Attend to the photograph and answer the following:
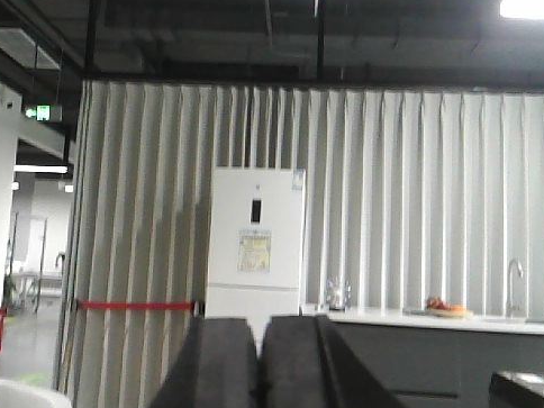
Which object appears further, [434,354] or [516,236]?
[516,236]

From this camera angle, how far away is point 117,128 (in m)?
3.973

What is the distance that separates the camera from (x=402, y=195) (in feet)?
12.332

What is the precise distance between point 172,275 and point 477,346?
2.011 meters

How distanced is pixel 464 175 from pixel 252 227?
1.506m

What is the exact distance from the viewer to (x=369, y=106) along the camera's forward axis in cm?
384.3

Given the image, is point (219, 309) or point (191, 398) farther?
point (219, 309)

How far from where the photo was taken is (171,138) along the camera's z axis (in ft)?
13.031

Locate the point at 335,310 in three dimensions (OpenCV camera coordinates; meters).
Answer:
(0.382, 0.645, 3.355)

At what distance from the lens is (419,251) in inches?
146.30

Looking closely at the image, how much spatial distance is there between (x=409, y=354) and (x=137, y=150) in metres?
2.288

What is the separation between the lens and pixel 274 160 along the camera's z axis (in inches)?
153.48

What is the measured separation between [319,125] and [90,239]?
5.952 feet

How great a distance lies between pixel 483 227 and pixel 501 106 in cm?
81.5

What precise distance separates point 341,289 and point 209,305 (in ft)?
2.652

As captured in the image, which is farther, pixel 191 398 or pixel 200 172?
pixel 200 172

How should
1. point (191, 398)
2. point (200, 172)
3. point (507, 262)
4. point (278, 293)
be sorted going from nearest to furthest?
point (191, 398) < point (278, 293) < point (507, 262) < point (200, 172)

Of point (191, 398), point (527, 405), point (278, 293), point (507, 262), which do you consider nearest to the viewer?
point (191, 398)

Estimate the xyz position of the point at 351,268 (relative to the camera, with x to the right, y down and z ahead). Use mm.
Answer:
(532, 431, 3741)

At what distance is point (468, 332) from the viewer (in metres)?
3.322

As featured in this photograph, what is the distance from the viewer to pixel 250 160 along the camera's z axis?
3.914 m

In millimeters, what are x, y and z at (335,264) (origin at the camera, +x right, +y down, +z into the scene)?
(428, 410, 3755)

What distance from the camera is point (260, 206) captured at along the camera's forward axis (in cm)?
324.3
